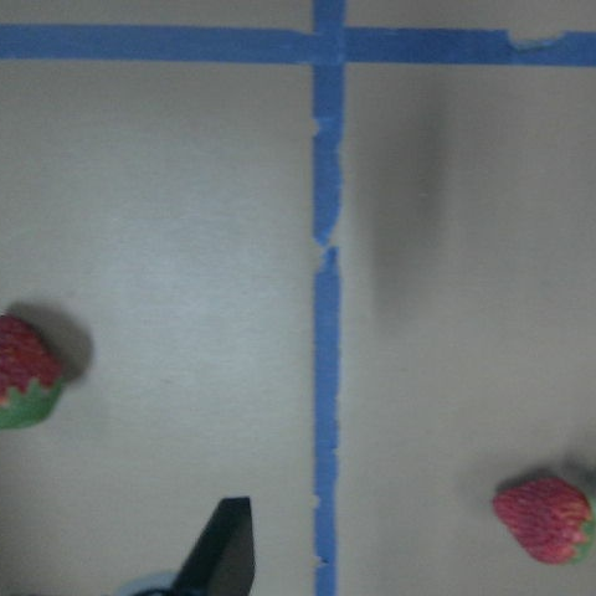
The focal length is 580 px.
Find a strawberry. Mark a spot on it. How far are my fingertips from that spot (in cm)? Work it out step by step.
Where the fingertips would meet: at (424, 507), depth ~ 16.0 cm
Strawberry: at (550, 518), depth ~ 21.5 cm
Forward = object depth - fingertip depth = 21.5 - 16.0 = 5.5 cm
Right of the fingertips ~ 5.1 cm
Down from the fingertips ~ 2.4 cm
Straight-line distance = sqrt(forward**2 + right**2 + down**2) = sqrt(5.5**2 + 5.1**2 + 2.4**2) = 7.9 cm
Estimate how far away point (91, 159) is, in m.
0.188
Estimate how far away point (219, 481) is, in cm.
23.6
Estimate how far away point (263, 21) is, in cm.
17.3
